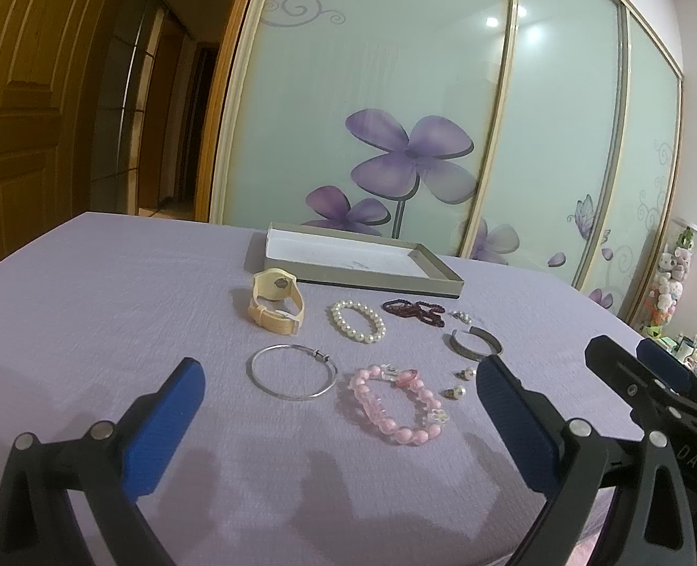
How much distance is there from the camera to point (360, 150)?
2.936 ft

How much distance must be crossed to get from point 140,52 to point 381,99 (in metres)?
2.262

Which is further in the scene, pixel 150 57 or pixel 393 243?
pixel 150 57

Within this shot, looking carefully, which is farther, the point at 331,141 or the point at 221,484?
the point at 331,141

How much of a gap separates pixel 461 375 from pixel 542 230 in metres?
1.175

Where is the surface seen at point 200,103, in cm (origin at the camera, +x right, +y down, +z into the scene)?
(-168.5, -202.5, 303.8)

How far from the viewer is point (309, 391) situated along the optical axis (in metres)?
0.247

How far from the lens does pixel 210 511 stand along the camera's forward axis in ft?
0.443

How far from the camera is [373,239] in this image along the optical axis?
2.050ft

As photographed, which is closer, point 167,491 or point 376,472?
point 167,491

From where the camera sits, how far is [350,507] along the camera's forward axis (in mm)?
160

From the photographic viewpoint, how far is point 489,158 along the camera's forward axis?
37.96 inches

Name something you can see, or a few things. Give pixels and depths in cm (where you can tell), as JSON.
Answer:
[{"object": "shallow box", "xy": [441, 280]}, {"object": "lilac bedspread", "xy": [79, 307], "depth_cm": 25.3}, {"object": "cream watch", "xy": [275, 307]}]

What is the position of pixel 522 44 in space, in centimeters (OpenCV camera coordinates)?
(63.6, -84.8, 81.8)

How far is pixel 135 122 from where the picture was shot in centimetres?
204.2

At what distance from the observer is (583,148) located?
1.061 meters

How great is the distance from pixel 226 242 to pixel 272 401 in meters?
0.347

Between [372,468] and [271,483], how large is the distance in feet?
0.217
